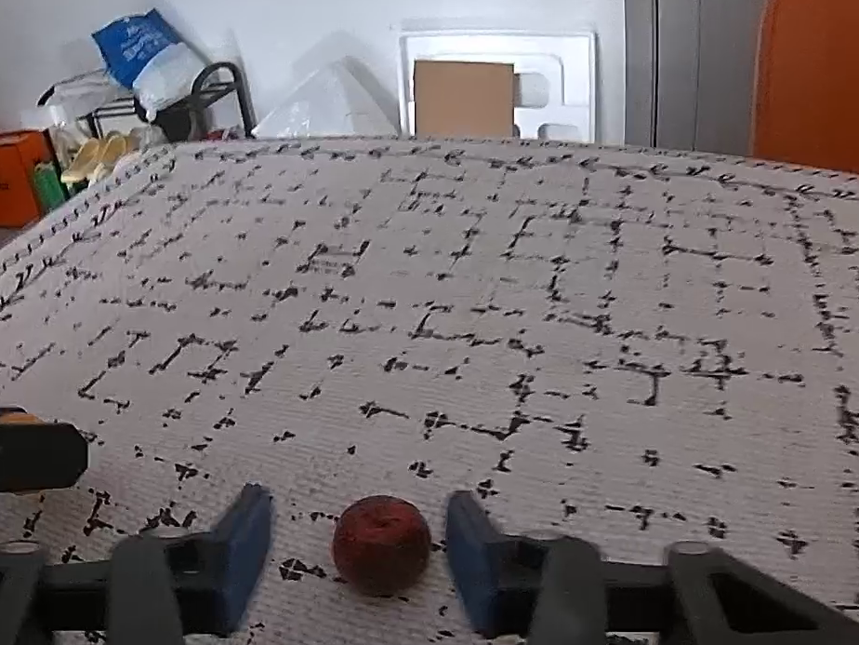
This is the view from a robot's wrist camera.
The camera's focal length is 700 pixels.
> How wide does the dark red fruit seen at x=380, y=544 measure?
It's about 2.5 cm across.
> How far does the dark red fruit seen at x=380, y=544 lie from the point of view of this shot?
16.5 cm.
